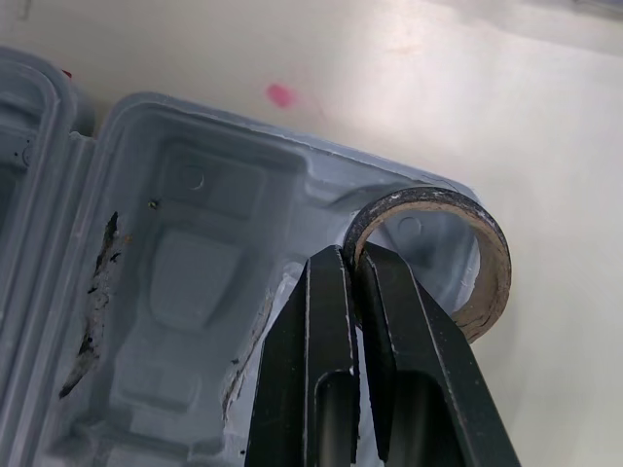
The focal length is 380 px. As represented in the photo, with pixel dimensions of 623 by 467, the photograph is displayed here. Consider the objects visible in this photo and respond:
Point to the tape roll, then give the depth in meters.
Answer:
(487, 254), 0.099 meters

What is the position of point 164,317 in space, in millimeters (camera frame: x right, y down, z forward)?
(-49, 28, 127)

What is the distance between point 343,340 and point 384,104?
9.0 centimetres

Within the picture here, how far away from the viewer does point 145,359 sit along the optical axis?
0.421 feet

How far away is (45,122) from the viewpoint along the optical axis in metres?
0.106

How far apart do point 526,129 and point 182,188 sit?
11.8cm

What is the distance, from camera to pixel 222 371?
5.08 inches

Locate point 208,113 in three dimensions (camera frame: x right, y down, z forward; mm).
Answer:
(-30, -35, 112)

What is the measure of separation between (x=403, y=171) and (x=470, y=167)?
0.031 metres

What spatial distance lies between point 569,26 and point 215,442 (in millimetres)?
186

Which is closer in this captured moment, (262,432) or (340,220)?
(262,432)

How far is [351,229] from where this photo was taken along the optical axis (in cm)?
10.1

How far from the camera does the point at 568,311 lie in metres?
0.132

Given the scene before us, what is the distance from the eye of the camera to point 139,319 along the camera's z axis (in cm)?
12.7

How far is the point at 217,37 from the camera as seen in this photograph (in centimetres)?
12.4

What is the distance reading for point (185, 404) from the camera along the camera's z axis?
13.0 cm

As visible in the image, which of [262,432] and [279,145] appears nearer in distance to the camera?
[262,432]
